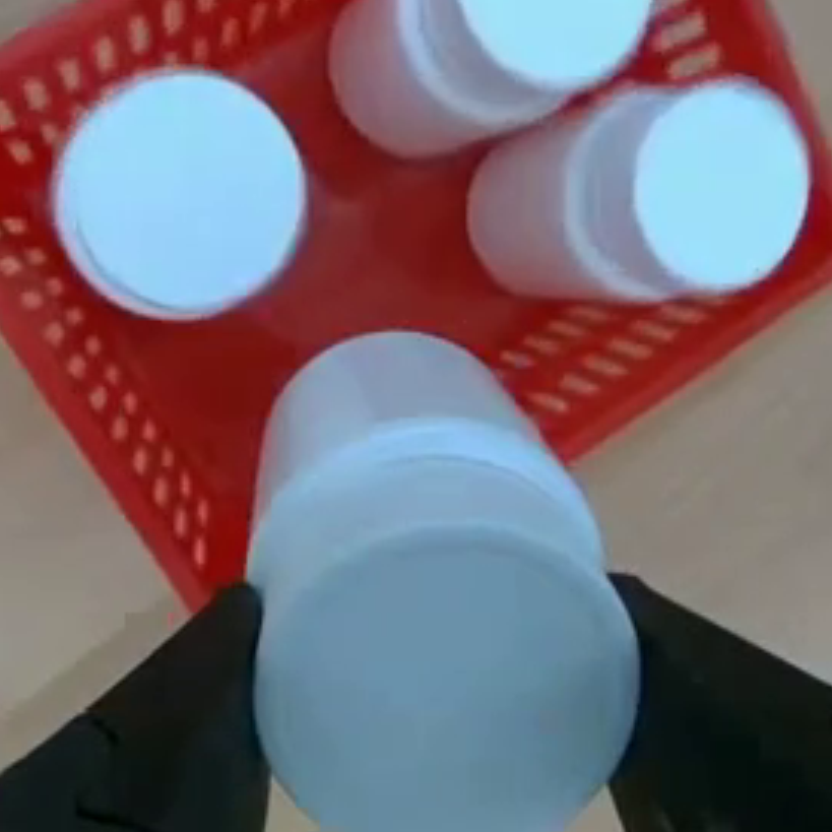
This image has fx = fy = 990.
For the red basket at pixel (160, 431), the stationary target, which direction must the white cylinder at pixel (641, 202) be moved horizontally in the image?
Answer:
left
To get to the red basket at pixel (160, 431), does the white cylinder need to travel up or down in the frame?
Answer:
down
Considering the gripper fingers open to 2 centimetres, is the white cylinder too wide to fit between them?
Answer:
Yes.
